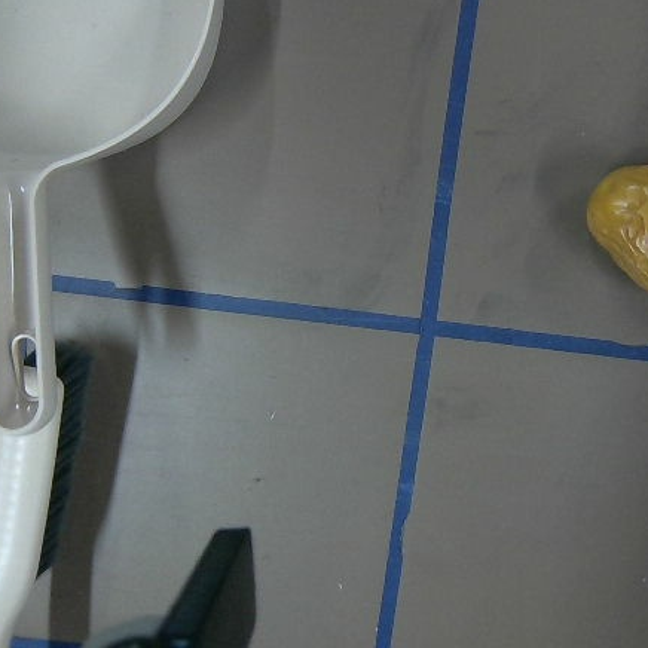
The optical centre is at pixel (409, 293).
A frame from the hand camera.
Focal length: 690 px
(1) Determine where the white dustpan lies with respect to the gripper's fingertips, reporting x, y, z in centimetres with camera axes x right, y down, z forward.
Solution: (-20.3, -20.3, 23.2)
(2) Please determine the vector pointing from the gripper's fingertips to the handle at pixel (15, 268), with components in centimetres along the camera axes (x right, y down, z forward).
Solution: (-20.3, -7.0, 17.4)
